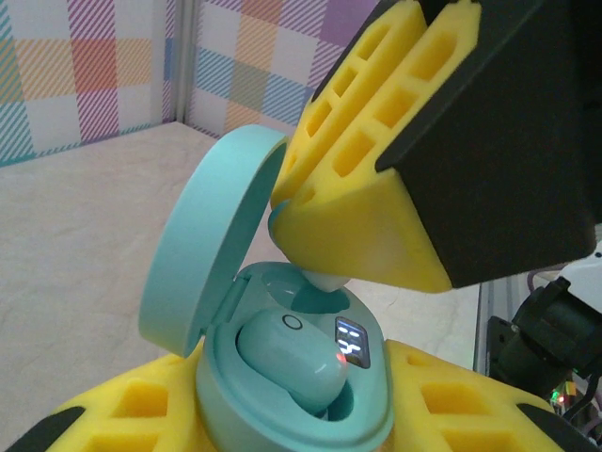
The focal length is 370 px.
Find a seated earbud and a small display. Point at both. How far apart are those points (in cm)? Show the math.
Seated earbud: at (280, 346), depth ≈ 6.3 cm
Small display: at (350, 334), depth ≈ 8.2 cm
Difference across the image ≈ 1.5 cm
Depth difference = 8.2 − 6.3 = 1.9 cm
Straight-line distance = √(difference across the image² + depth difference²) = √(1.5² + 1.9²) = 2.4 cm
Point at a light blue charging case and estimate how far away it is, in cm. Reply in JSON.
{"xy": [195, 297], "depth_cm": 5.7}
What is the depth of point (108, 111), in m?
0.71
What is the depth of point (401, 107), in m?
0.07
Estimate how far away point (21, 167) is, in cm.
55.5
